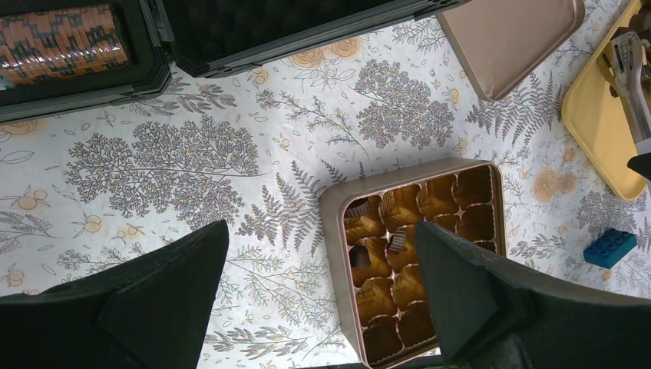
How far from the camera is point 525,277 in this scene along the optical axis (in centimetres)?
8.2

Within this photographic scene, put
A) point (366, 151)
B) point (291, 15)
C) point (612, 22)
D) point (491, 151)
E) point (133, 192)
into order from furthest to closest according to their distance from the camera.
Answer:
point (612, 22), point (491, 151), point (366, 151), point (133, 192), point (291, 15)

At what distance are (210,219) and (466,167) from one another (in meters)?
0.255

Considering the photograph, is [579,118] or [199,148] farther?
[579,118]

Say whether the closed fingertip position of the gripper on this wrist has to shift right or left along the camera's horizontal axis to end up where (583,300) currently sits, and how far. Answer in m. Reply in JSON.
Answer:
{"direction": "right", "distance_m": 0.047}

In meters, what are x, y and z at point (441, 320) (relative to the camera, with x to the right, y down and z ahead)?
(0.041, 0.047, 0.118)

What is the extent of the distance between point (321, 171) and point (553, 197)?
13.42 inches

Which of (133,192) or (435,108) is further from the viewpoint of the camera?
(435,108)

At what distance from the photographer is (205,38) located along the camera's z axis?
238 millimetres

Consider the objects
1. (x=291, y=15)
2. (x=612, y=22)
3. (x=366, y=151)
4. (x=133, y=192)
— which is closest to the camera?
(x=291, y=15)

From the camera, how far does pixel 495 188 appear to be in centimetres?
34.4

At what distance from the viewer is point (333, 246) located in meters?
0.323

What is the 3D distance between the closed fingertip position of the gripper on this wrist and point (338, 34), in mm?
130

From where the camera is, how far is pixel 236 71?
24.8cm

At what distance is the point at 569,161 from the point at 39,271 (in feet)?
1.997

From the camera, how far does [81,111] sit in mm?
263

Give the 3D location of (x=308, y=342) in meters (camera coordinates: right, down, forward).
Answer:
(-0.020, 0.169, 0.360)

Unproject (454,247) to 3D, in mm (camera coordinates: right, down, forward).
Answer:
(41, 20, 107)

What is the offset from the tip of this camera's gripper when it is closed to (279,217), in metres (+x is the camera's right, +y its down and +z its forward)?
(-0.045, 0.011, 0.179)

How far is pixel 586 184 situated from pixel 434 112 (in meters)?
0.283

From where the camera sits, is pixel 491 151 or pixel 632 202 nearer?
pixel 491 151

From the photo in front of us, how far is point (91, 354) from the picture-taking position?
0.207 ft

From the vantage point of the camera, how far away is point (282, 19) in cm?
21.7

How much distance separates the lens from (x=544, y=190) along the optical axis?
44.3 centimetres

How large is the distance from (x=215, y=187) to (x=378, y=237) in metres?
0.169

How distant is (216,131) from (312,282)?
181 mm

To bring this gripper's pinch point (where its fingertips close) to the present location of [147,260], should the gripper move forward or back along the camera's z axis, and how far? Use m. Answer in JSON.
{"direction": "back", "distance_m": 0.054}
